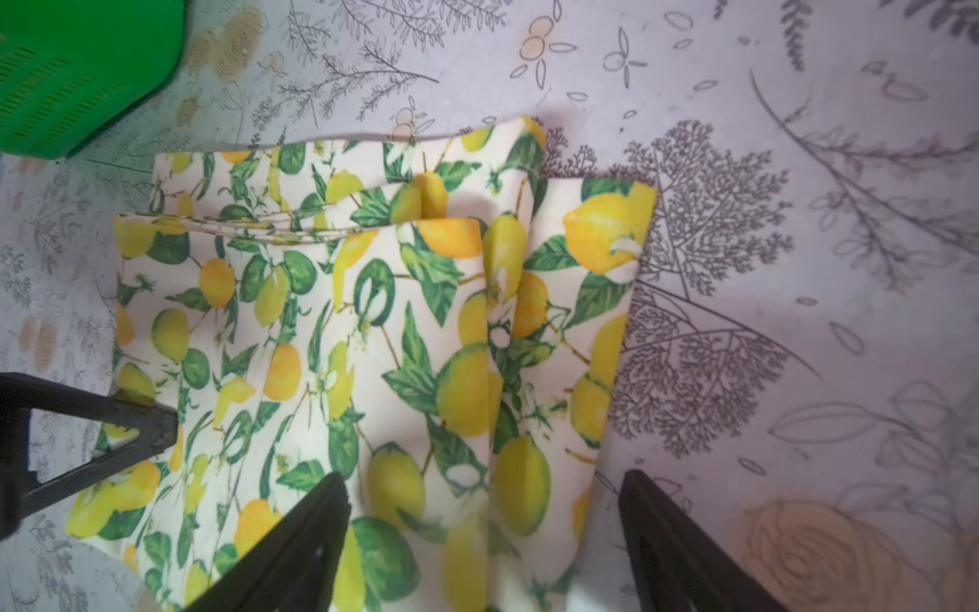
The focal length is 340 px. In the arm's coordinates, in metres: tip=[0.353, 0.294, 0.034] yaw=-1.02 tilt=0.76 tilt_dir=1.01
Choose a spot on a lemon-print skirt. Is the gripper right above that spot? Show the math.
Lemon-print skirt: at (372, 309)
Where the gripper would land: (479, 494)
Error right in the image: about -0.031 m
Error up in the image: about 0.049 m
Image right, in the arm's axes = (cos(yaw), sin(yaw)) = (cos(-1.02), sin(-1.02)) = (0.523, -0.852)
Image up, in the arm's axes = (-sin(yaw), cos(yaw)) = (0.852, 0.523)
Move = error right * image right + error up * image up = -0.031 * (0.523, -0.852) + 0.049 * (0.852, 0.523) = (0.026, 0.052) m
New position = tip + move = (0.353, 0.294) + (0.026, 0.052) = (0.379, 0.346) m
Distance to move = sqrt(0.026^2 + 0.052^2) = 0.058 m
Lined up (within 0.02 m)? 0.058 >= 0.02, so no
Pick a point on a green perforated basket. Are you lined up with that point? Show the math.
Green perforated basket: at (89, 54)
Where the gripper would land: (479, 494)
Error right in the image: about -0.236 m
Error up in the image: about 0.204 m
Image right, in the arm's axes = (cos(yaw), sin(yaw)) = (cos(-1.02), sin(-1.02)) = (0.523, -0.852)
Image up, in the arm's axes = (-sin(yaw), cos(yaw)) = (0.852, 0.523)
Move = error right * image right + error up * image up = -0.236 * (0.523, -0.852) + 0.204 * (0.852, 0.523) = (0.050, 0.308) m
New position = tip + move = (0.353, 0.294) + (0.050, 0.308) = (0.403, 0.602) m
Distance to move = sqrt(0.050^2 + 0.308^2) = 0.312 m
Lined up (within 0.02 m)? 0.312 >= 0.02, so no
